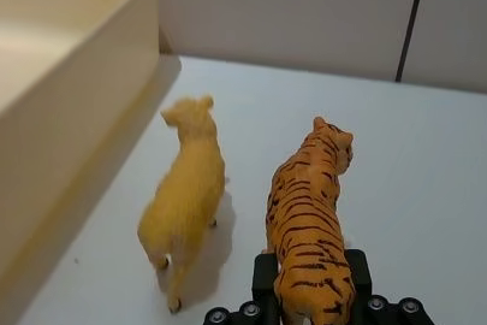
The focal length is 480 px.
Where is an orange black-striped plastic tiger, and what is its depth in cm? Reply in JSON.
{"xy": [312, 196], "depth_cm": 16.8}
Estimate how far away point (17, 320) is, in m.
0.204
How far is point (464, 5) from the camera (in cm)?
34.8
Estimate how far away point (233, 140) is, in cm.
31.8
